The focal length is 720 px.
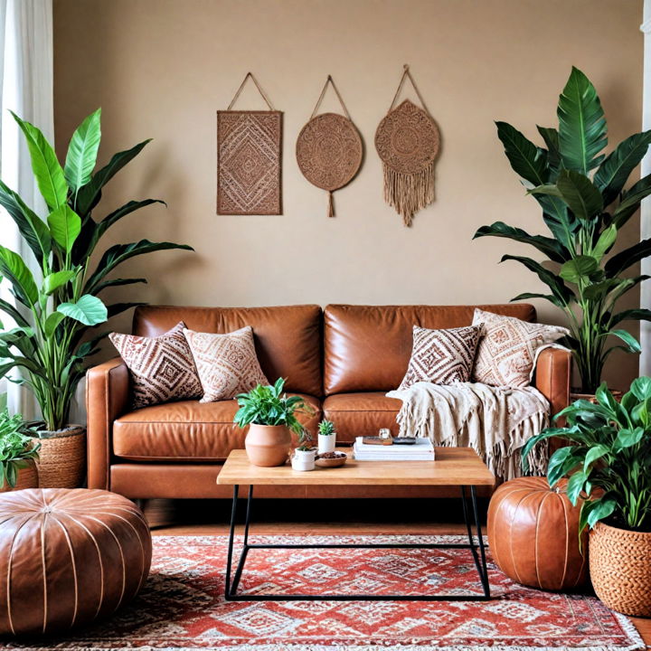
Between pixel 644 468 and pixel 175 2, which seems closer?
pixel 644 468

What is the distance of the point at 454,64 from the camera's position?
418 cm

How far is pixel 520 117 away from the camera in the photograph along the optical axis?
418cm

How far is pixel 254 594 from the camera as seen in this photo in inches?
94.9

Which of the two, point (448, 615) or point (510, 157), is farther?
point (510, 157)

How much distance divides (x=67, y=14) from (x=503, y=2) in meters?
2.52

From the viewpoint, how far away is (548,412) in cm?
322

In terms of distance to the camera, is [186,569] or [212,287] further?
[212,287]

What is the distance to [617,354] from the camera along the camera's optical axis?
4.21m

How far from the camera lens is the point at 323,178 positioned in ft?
13.7

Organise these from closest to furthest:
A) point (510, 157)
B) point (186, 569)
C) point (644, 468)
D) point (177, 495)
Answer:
point (644, 468)
point (186, 569)
point (177, 495)
point (510, 157)

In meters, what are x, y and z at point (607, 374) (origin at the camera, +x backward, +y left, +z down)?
(-4.22, -1.65, 0.29)

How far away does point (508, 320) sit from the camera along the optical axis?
3.68m

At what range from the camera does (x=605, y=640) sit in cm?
209

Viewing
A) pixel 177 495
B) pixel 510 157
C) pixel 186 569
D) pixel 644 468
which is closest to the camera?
pixel 644 468

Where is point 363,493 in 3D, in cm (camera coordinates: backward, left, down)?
(-316, -16, 73)

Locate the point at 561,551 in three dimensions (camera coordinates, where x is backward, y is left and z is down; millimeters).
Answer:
(-2352, -771, 739)

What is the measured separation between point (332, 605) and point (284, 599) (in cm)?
16

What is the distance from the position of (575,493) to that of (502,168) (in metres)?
2.43

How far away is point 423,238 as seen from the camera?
13.8 feet

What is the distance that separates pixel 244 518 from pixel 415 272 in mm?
1742

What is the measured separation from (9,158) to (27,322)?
0.82 m

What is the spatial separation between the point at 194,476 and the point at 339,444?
0.66 meters
